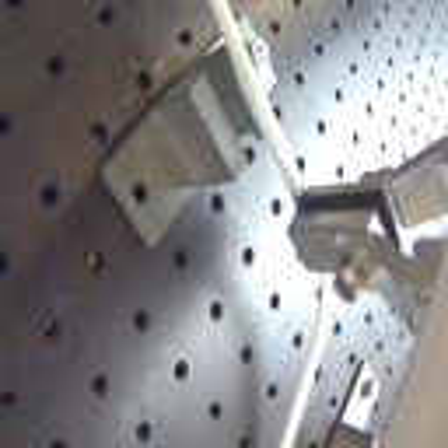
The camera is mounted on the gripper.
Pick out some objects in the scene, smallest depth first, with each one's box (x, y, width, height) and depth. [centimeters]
1. gray metal bracket: [102, 46, 174, 202]; 13.1 cm
2. gray metal bracket: [326, 360, 56, 88]; 20.7 cm

